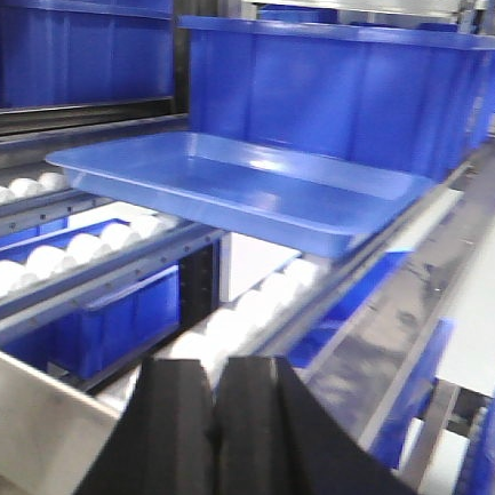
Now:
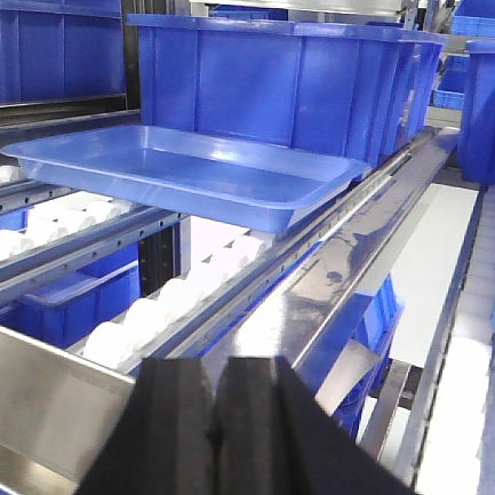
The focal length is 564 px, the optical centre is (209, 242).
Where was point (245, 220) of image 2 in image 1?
[299, 242]
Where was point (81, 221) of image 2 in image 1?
[125, 237]
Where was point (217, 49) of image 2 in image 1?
[273, 54]
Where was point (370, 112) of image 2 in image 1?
[438, 125]
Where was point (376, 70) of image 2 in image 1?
[446, 79]
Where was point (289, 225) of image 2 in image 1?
[348, 249]
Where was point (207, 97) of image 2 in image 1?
[259, 104]
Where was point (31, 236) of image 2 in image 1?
[73, 253]
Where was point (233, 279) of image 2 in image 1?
[287, 309]
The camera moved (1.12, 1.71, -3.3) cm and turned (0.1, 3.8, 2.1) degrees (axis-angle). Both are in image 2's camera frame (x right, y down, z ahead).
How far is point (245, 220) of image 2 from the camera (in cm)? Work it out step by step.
Match in image 1: (299, 242)
Lens distortion: small
Without the rotation = (299, 242) rotated by (-0.1, -3.8, -2.1) degrees = (261, 240)
Disparity in y = 240 − 220 = 20 px
Pixels from centre = 240 − 242 = -2 px
Depth = (focal length × move down − pixels from centre × move ahead) ÷ disparity = (564 × 1.71 − (-2) × (-3.3)) ÷ 20 = (964.44 − 6.6) ÷ 20 = 957.84 ÷ 20 = 47.9 cm
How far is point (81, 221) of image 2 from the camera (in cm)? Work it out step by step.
Match in image 1: (125, 237)
Lens distortion: small
Without the rotation = (125, 237) rotated by (-0.1, -3.8, -2.1) degrees = (86, 242)
Disparity in y = 242 − 221 = 21 px
Pixels from centre = 242 − 242 = 0 px
Depth = (focal length × move down − pixels from centre × move ahead) ÷ disparity = (564 × 1.71 − 0 × (-3.3)) ÷ 21 = (964.44 − 0) ÷ 21 = 964.44 ÷ 21 = 45.9 cm
